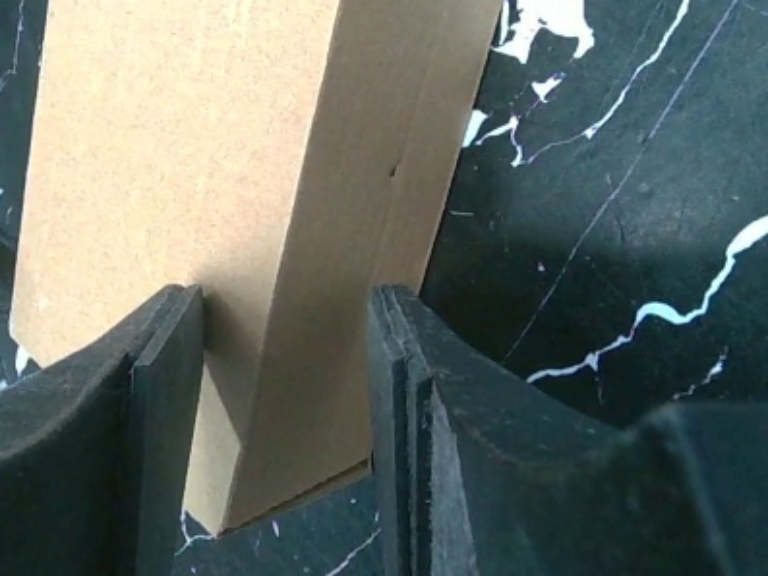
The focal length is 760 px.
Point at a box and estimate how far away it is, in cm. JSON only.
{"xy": [267, 31], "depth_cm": 13.3}
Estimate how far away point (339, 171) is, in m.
0.137
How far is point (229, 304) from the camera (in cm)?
14.2
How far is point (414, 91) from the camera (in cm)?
14.6
